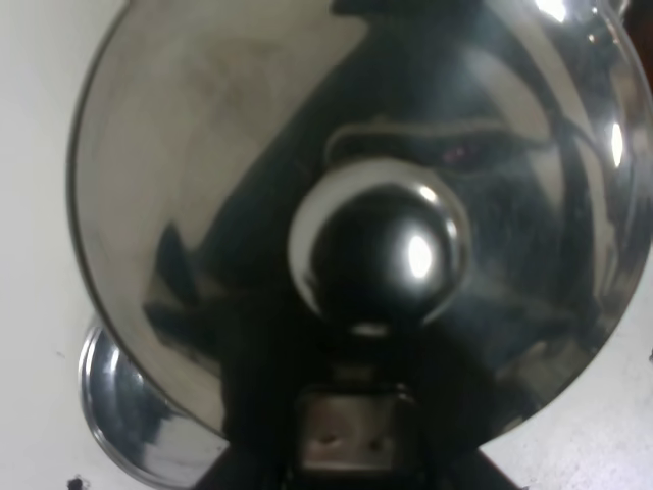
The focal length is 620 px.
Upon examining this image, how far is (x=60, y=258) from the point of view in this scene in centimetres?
30.4

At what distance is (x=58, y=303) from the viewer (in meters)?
0.301

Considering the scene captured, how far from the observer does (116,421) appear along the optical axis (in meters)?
0.285

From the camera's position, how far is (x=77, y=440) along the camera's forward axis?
29.5 cm

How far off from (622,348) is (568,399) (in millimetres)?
30

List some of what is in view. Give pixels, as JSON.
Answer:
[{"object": "knobbed lid", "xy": [377, 256]}]

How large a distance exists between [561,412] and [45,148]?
26.3 cm

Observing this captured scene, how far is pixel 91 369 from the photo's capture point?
11.23 inches

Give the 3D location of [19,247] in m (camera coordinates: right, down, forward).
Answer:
(-0.149, 0.003, 0.306)

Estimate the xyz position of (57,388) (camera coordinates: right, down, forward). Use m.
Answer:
(-0.126, 0.069, 0.294)

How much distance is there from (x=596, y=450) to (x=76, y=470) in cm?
23.3

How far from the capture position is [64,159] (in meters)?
0.293

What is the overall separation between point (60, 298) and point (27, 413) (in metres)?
0.056

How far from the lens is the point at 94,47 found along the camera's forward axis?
0.291 meters

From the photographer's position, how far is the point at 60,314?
0.300 meters
